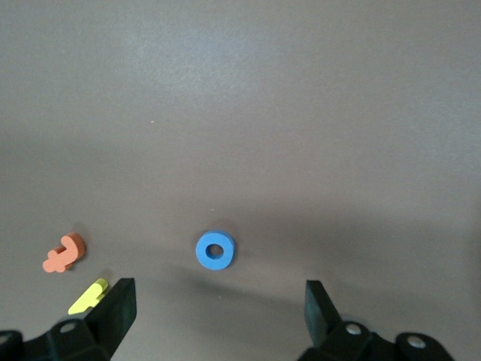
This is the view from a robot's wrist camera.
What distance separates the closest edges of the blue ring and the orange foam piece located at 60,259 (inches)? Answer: 3.1
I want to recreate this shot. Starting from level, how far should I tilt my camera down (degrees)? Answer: 82
